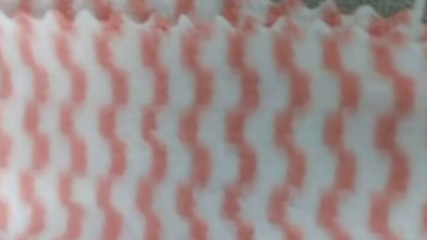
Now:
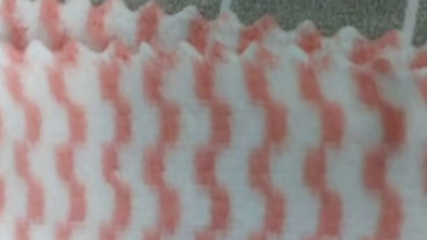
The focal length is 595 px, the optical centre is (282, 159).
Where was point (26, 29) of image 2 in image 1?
[72, 0]
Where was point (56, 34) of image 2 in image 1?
[101, 6]
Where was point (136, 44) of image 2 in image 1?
[175, 17]
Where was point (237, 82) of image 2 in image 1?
[265, 52]
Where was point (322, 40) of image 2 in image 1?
[342, 17]
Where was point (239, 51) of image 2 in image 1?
[268, 25]
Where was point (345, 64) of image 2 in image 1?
[362, 38]
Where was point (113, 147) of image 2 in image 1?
[152, 108]
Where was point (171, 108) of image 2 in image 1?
[205, 75]
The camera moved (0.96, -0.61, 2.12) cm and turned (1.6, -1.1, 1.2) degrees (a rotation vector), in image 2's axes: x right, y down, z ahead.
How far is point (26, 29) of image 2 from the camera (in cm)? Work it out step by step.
In image 1: (72, 0)
Lens distortion: small
With the camera's turn undone = (72, 0) rotated by (-1.6, 1.1, -1.2) degrees = (83, 23)
Parallax in x = 83 − 26 = 57 px
Pixels from centre = 83 − 282 = -199 px
Depth = (focal length × move right − pixels from centre × move ahead) ÷ parallax = (595 × 0.96 − (-199) × 2.12) ÷ 57 = (571.2 − (-421.88)) ÷ 57 = 993.08 ÷ 57 = 17.4 cm
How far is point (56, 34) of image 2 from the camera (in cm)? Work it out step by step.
In image 1: (101, 6)
Lens distortion: small
With the camera's turn undone = (101, 6) rotated by (-1.6, 1.1, -1.2) degrees = (112, 28)
Parallax in x = 112 − 56 = 56 px
Pixels from centre = 112 − 282 = -170 px
Depth = (focal length × move right − pixels from centre × move ahead) ÷ parallax = (595 × 0.96 − (-170) × 2.12) ÷ 56 = (571.2 − (-360.4)) ÷ 56 = 931.6 ÷ 56 = 16.6 cm
